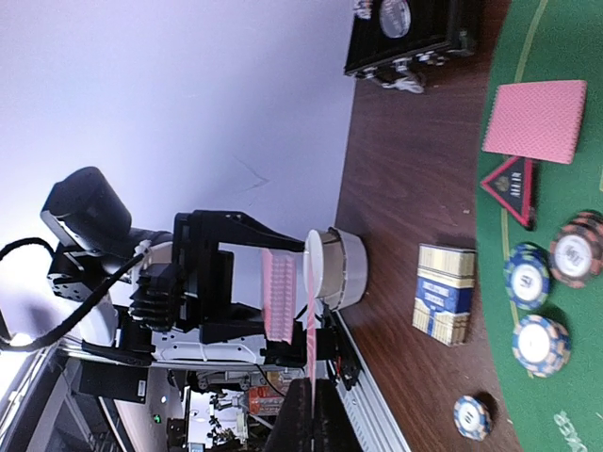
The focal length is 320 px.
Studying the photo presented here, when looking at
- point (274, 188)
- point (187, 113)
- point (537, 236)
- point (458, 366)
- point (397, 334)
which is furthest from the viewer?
point (274, 188)

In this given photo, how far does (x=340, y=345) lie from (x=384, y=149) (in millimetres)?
351

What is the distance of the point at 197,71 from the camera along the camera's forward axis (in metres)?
0.559

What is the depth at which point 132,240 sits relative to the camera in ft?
0.860

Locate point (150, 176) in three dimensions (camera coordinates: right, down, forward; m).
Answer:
(-0.328, -0.099, 0.614)

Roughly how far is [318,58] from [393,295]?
1.558 ft

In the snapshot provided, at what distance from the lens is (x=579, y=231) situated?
0.149 meters

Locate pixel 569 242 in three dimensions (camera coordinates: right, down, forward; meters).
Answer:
(0.168, 0.012, 0.156)

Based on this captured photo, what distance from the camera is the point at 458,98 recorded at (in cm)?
28.6

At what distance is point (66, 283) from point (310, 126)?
526 millimetres

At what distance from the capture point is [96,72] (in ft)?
1.673

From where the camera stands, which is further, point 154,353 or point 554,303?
point 154,353

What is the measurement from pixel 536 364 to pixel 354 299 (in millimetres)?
341

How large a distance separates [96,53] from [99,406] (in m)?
4.730

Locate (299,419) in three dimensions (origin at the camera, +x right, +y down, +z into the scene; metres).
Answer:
(-0.002, 0.048, 0.069)

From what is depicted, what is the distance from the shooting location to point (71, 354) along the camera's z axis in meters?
0.670

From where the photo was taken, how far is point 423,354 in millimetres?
328

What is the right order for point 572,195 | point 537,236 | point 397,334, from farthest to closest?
1. point 397,334
2. point 537,236
3. point 572,195

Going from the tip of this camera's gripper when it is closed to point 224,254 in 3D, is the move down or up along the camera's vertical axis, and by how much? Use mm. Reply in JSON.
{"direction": "up", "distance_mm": 27}

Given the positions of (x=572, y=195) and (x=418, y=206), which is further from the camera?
(x=418, y=206)

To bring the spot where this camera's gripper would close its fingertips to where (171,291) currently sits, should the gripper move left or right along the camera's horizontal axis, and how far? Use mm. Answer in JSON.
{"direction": "left", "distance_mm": 81}

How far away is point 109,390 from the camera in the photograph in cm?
77.0

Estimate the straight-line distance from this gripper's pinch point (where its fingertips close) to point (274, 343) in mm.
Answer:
447

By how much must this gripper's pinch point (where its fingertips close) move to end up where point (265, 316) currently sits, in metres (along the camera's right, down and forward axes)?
(-0.034, 0.019, 0.151)

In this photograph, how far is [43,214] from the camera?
0.204 m

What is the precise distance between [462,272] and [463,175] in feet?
0.311
